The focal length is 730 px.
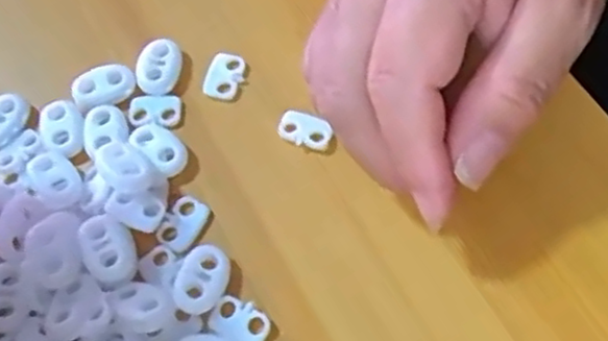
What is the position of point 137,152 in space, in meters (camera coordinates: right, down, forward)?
(-0.055, -0.006, 0.239)

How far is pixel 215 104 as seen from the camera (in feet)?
0.843

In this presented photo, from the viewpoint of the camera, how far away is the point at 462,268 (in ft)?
0.748

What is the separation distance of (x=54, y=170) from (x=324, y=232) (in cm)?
9.2

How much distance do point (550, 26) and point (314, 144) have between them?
8.3cm

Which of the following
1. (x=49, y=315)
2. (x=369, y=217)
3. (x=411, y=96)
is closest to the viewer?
(x=411, y=96)

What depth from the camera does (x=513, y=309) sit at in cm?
22.1

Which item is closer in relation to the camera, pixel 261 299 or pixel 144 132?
pixel 261 299

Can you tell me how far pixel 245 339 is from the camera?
0.217 m

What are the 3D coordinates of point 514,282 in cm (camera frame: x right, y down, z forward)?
(6.4, 3.4, 22.4)

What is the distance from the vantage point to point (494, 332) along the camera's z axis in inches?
8.59

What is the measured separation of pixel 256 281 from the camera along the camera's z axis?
228 millimetres

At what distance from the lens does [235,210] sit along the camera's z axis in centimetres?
24.0

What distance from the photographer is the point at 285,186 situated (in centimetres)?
24.5

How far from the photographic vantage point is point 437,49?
192 mm

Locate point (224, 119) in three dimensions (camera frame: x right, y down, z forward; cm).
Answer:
(-2.8, -1.8, 25.5)

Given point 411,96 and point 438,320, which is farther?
point 438,320

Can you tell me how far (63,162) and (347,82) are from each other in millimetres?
104

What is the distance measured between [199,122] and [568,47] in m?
0.122

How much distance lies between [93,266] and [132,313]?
0.067 ft

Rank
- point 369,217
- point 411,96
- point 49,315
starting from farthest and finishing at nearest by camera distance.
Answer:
point 369,217
point 49,315
point 411,96

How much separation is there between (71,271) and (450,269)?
4.60 inches
